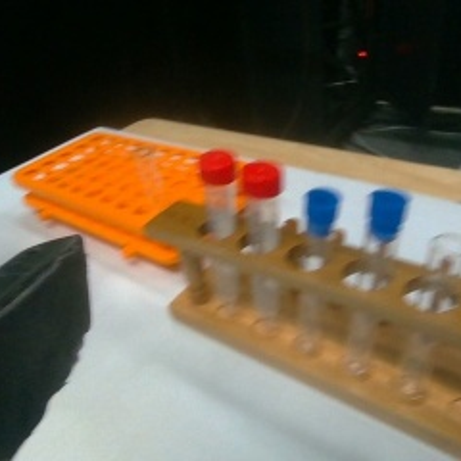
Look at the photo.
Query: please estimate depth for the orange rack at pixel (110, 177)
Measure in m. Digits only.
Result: 0.407
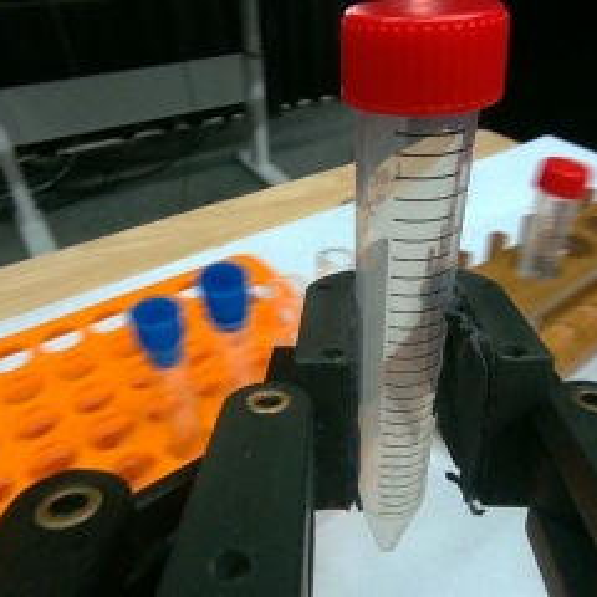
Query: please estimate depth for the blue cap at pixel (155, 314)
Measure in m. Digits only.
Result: 0.168
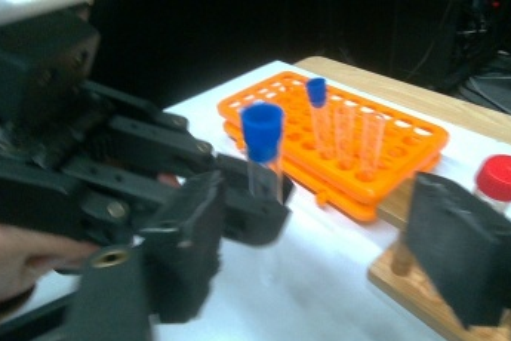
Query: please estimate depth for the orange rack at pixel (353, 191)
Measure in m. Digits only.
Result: 0.269
